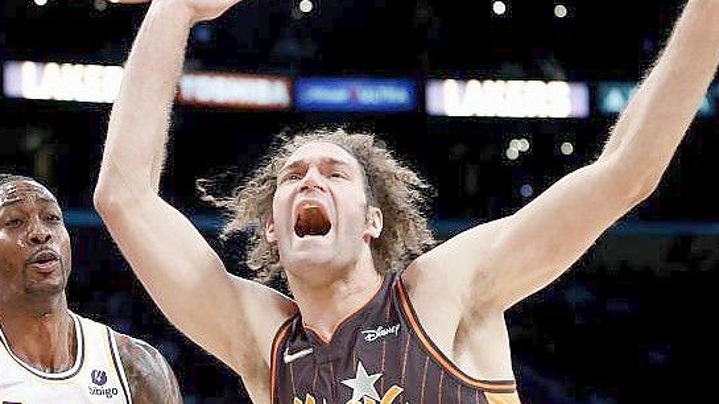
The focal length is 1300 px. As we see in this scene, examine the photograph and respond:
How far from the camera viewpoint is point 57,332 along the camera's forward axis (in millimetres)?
4407

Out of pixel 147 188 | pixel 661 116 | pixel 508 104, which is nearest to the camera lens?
pixel 661 116

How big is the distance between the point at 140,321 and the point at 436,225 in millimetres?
4529

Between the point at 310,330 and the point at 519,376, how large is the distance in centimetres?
1163

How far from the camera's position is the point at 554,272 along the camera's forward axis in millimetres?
3101

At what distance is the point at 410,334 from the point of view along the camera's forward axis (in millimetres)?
3104

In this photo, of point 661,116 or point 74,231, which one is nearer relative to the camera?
point 661,116

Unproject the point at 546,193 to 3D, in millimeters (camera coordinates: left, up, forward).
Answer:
(-432, 20, 3023)

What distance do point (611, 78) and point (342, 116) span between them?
3.41 metres

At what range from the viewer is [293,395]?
10.4 ft

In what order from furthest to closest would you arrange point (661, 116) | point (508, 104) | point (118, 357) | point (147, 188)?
point (508, 104) > point (118, 357) > point (147, 188) > point (661, 116)

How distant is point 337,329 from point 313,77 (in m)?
12.9

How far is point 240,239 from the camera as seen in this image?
596 inches

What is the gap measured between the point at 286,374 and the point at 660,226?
52.1 feet

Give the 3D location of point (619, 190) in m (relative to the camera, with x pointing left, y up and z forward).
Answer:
(-0.58, 0.02, 2.94)

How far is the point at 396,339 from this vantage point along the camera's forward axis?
312 cm

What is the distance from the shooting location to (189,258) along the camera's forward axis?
342cm

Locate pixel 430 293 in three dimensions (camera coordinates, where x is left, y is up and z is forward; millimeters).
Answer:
(-173, -223, 3178)

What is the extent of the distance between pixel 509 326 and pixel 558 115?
2.64 meters

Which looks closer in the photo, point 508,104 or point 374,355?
point 374,355

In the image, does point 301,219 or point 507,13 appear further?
point 507,13

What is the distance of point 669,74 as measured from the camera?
2900 mm

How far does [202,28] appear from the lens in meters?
16.1
